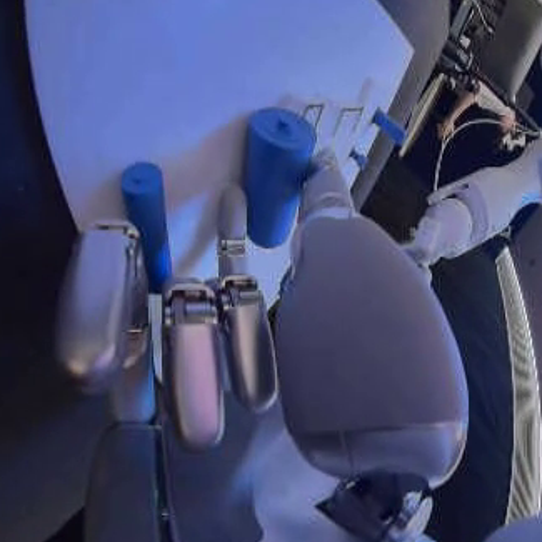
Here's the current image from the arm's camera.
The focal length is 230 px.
(1) Find the depth of the spot seen at 147,214. (Unit: centimetres) Roughly is fine.
Solution: 7
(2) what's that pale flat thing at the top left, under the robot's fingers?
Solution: a white board or tabletop
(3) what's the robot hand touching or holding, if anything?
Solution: it looks like its fingers are on a thick blue cylinder.
(4) How far is the spot seen at 147,214 away from point 240,24 (centimetres)? Roughly is fine.
Solution: 7
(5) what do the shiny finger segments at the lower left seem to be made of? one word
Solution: metal
